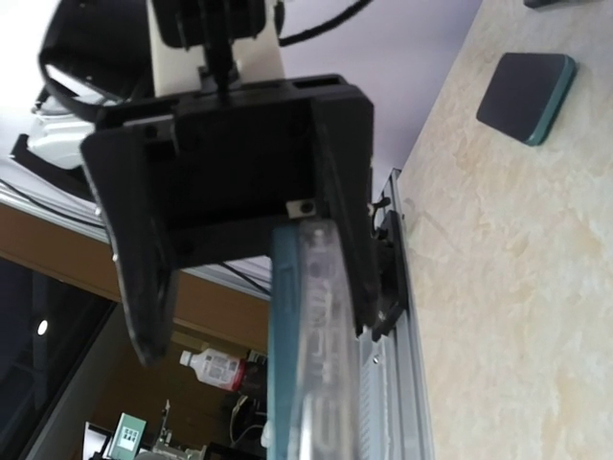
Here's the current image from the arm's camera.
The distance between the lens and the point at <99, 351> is 609.7 cm.
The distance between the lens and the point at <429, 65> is 65.6 cm.
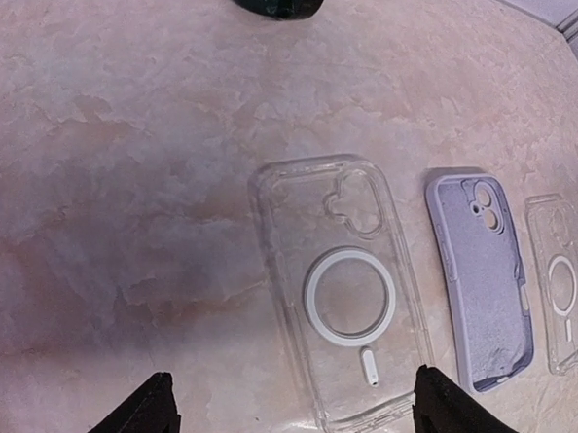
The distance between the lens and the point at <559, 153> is 28.6 cm.
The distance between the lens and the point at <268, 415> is 16.0 cm.
